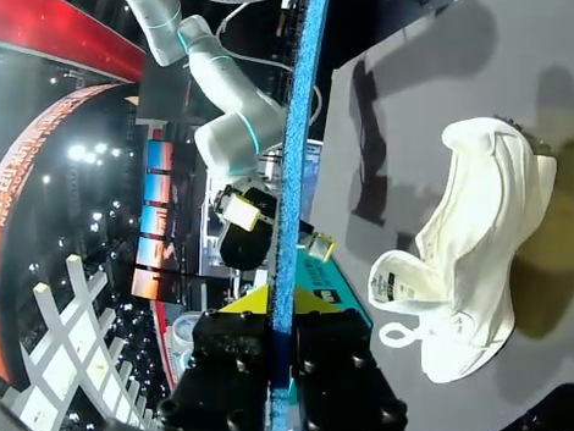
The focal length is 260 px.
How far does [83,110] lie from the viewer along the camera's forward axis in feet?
11.047

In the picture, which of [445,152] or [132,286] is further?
[132,286]

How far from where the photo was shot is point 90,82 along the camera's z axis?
10.928ft

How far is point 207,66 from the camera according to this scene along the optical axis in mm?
484

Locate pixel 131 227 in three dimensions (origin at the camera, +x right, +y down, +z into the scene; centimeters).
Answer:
(-371.9, 36.2, 538.8)

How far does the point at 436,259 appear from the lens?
219 mm

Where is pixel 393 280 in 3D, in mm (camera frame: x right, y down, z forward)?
(94, 59, 210)

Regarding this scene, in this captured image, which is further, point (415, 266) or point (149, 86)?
point (149, 86)

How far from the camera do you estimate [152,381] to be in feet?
18.441

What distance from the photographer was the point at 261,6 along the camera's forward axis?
188.8 cm

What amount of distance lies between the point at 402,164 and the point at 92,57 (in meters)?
4.777

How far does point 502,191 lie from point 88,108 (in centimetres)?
547.5

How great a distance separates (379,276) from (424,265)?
0.047m

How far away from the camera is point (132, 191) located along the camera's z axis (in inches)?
206.14

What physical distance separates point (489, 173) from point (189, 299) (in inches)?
263.22

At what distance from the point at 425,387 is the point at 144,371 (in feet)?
26.066

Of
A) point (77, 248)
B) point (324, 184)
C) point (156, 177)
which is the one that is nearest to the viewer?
point (324, 184)

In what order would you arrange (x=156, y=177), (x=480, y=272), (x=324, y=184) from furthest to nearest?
(x=156, y=177)
(x=324, y=184)
(x=480, y=272)

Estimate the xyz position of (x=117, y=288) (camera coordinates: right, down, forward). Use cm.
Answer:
(-431.2, 196.7, 541.1)

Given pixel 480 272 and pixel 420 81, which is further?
pixel 420 81

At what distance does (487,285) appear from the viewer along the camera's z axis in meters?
0.161

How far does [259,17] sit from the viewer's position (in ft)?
6.294

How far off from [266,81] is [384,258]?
91.11 inches
